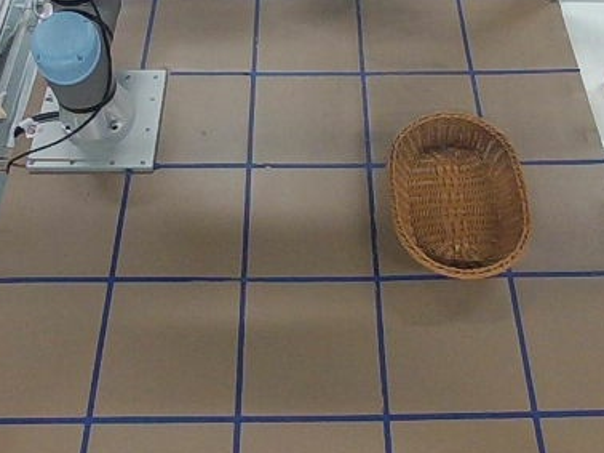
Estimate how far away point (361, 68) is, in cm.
130.7
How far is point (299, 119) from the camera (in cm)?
123.9
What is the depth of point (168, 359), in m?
0.998
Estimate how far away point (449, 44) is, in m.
1.342
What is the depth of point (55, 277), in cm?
106.5
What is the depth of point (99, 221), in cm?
112.4
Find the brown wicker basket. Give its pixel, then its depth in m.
(460, 194), 1.122 m
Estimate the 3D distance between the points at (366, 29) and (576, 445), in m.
0.934
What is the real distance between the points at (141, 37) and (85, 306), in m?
0.641
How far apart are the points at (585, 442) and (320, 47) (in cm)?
92.8
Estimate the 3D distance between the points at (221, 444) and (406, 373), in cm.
32.0
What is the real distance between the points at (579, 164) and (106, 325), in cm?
95.0
